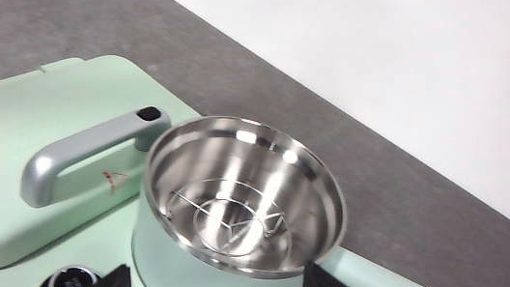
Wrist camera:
- forward reach from the jaw tips to the steamer located at (238,223): 231 mm.
- the steamer located at (238,223) lateral offset from the fingertips: 18 mm to the right.
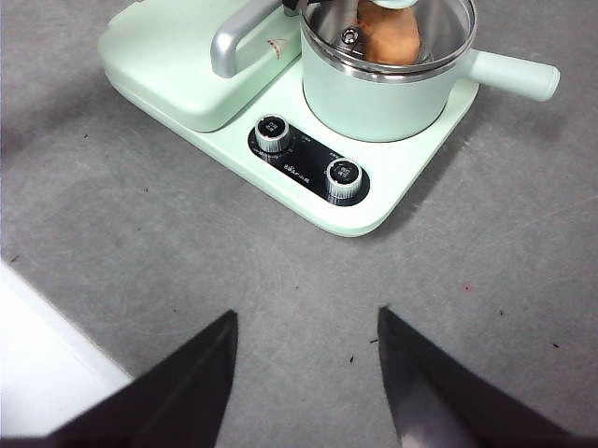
- forward reach from the jaw tips to the potatoes: 299 mm.
- the potatoes lateral offset from the fingertips: 71 mm to the right.
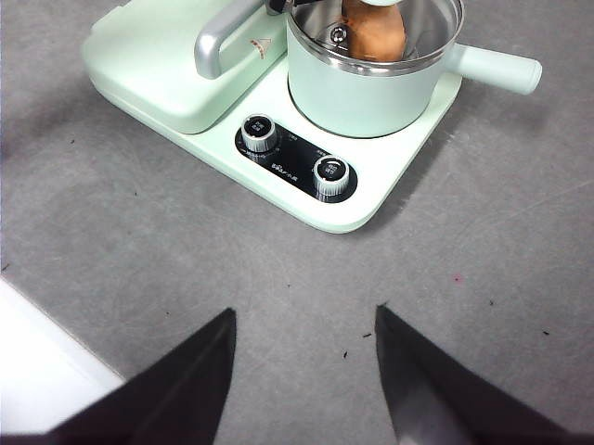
- forward reach from the jaw tips to the potatoes: 300 mm.
- the potatoes lateral offset from the fingertips: 61 mm to the right.
